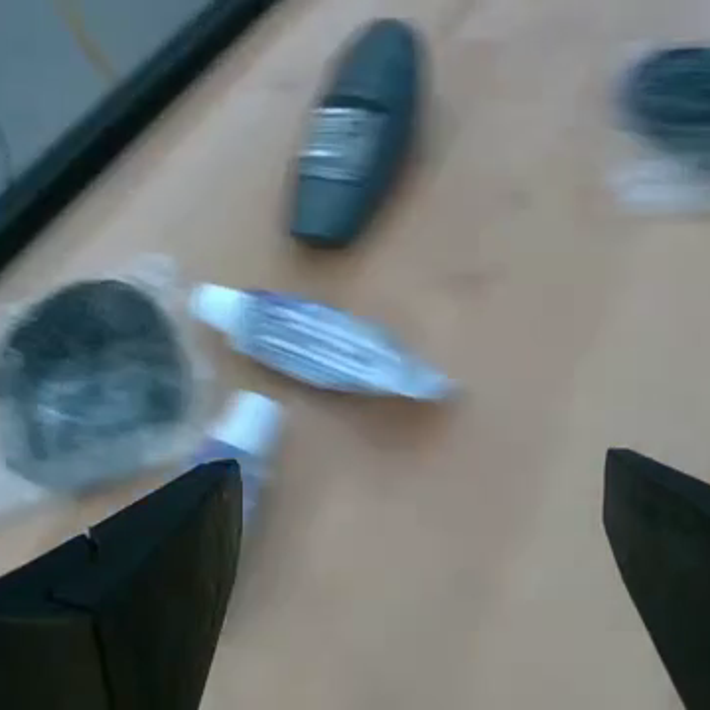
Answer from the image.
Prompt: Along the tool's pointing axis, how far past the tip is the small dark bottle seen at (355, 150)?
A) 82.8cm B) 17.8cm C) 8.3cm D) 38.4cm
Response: B

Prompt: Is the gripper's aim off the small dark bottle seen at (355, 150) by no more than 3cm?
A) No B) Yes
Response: A

